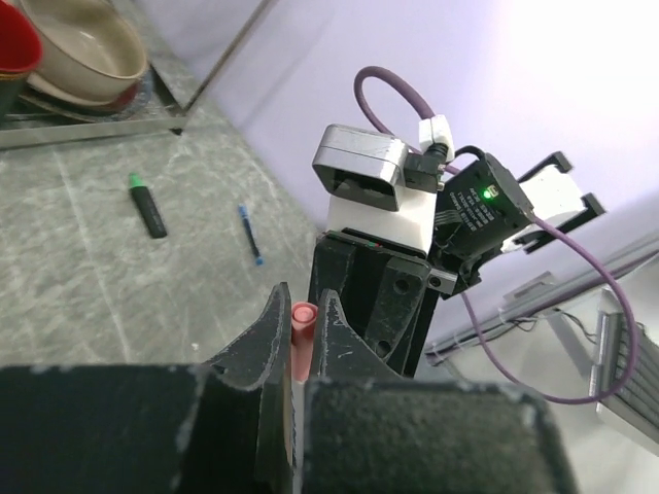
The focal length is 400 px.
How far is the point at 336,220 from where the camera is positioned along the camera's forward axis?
0.228m

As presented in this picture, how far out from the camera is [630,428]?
0.628 m

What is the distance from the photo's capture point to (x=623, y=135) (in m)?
0.662

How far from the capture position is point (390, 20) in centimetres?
70.9

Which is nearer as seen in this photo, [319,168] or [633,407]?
[319,168]

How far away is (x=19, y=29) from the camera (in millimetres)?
374

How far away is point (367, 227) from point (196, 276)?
37.6 centimetres

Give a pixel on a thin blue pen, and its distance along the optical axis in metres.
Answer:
(248, 231), 0.669 metres

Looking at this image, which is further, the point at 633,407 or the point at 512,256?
the point at 512,256

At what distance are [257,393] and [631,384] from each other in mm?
779

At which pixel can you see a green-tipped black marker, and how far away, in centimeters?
[150,209], 52.6 centimeters

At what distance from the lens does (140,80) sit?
0.595 metres

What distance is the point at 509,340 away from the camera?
0.930 metres

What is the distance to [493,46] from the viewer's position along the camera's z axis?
67.4 cm

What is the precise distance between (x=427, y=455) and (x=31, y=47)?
49.0 cm

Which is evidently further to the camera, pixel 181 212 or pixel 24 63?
pixel 181 212

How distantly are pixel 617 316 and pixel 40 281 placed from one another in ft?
2.492

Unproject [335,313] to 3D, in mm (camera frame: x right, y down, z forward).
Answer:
(2, 18, 115)

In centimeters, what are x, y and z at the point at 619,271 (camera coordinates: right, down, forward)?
(51.0, 3.8, 69.8)
